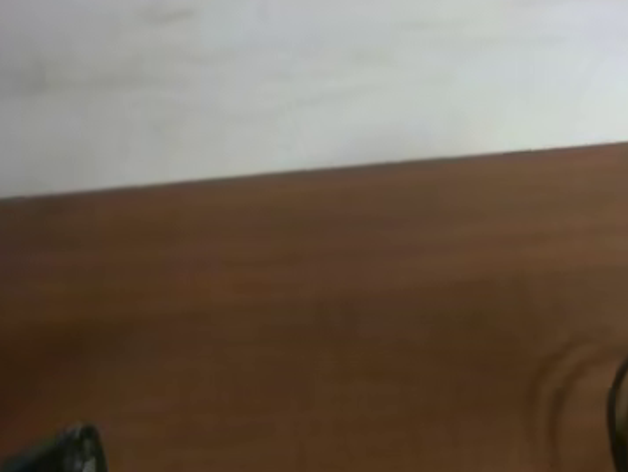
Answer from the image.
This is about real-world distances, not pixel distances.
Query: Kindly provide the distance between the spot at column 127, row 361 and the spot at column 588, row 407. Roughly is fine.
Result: A straight line from the spot at column 127, row 361 to the spot at column 588, row 407 would be 35 cm long.
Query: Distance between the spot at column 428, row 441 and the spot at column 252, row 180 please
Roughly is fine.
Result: The direct distance between the spot at column 428, row 441 and the spot at column 252, row 180 works out to 31 cm.
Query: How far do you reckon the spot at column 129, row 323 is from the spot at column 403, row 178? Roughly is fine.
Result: The segment joining the spot at column 129, row 323 and the spot at column 403, row 178 has a length of 28 cm.
